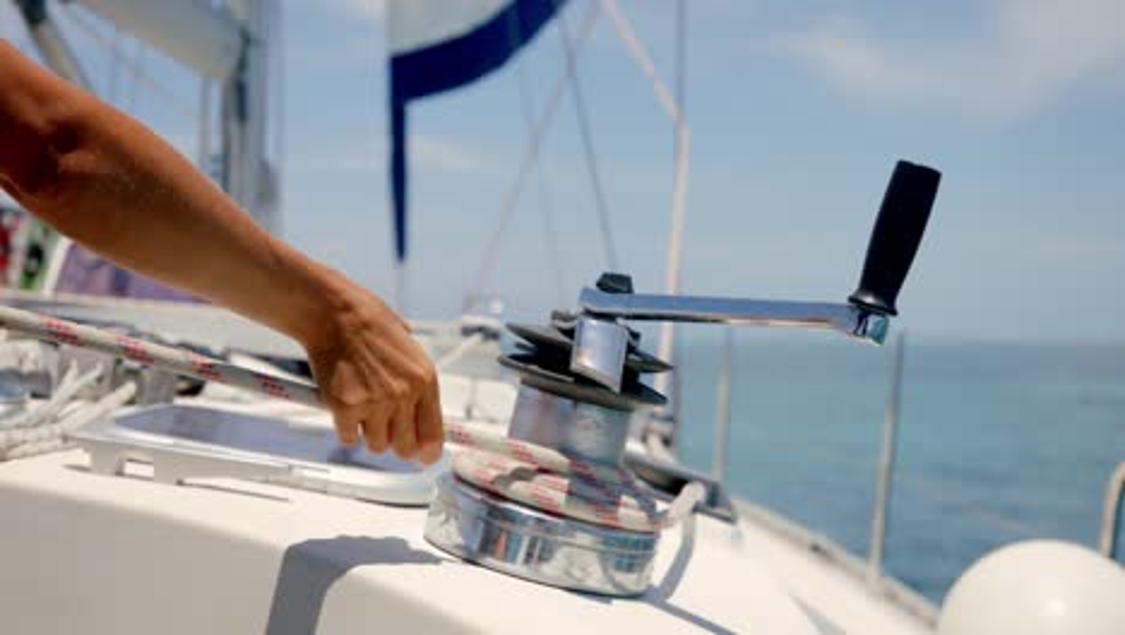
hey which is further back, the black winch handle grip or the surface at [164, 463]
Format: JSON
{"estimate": "surface at [164, 463]"}
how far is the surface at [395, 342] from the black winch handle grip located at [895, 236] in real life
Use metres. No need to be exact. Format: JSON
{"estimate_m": 0.4}
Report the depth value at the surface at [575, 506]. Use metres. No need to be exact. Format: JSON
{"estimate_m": 1.3}
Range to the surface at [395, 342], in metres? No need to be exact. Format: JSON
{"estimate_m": 1.3}
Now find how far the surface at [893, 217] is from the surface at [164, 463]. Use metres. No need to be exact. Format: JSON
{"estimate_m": 0.7}
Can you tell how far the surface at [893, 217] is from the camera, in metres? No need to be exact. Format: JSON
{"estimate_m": 1.2}
